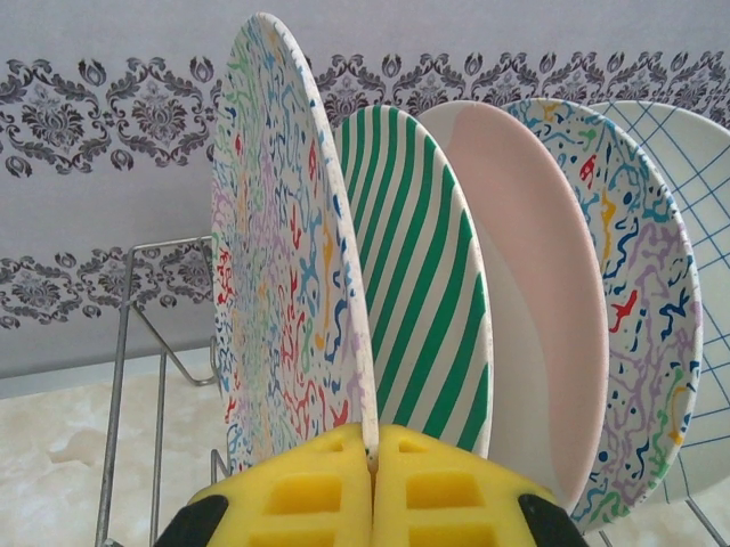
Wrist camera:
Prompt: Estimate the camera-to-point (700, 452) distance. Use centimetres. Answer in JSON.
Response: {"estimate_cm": 22.6}

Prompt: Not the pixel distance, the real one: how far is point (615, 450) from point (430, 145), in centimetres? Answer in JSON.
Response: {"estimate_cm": 16.2}

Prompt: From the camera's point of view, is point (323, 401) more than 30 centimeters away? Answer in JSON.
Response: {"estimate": false}

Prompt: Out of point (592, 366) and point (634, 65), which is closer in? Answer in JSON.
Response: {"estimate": "point (592, 366)"}

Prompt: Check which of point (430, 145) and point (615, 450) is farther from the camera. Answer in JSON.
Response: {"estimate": "point (615, 450)"}

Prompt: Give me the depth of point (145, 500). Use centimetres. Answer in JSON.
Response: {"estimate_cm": 30.6}

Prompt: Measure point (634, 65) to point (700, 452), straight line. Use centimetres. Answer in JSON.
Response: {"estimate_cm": 28.0}

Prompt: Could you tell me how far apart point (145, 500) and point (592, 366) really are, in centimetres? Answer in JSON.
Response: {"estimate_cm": 30.1}

